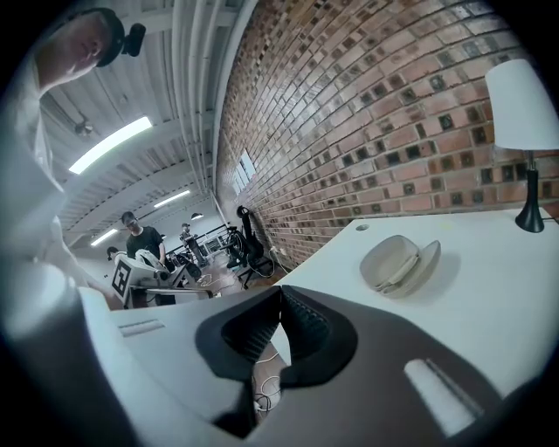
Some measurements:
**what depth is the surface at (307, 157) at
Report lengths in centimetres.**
69 centimetres

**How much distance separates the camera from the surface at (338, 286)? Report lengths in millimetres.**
286 millimetres

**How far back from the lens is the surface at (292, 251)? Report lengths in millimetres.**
1394 millimetres

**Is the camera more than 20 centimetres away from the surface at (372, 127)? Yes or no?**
Yes

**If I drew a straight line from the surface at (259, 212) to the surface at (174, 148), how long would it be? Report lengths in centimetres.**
258 centimetres

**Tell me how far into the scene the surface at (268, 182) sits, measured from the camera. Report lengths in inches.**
46 inches

